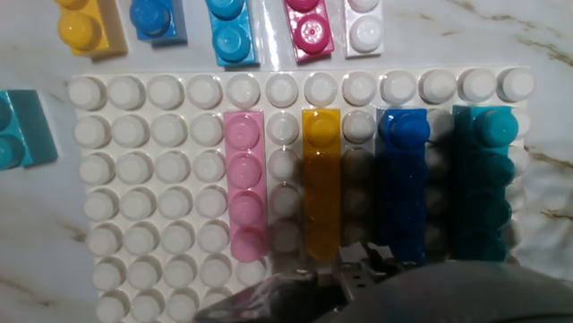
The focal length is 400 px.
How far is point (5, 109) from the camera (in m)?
0.33
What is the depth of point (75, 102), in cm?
32.5
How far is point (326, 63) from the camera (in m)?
0.36
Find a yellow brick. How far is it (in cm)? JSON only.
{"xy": [90, 31], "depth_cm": 30.6}
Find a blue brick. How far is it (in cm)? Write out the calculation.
Location: (27, 143)
Edge pixels: (28, 91), (28, 165)
Apparent span = 165 − 91 = 74 px
Physical span ≈ 6.6 cm
Distance from the camera = focal length × physical span / apparent span = 400 × 6.6 / 74 = 35.7 cm
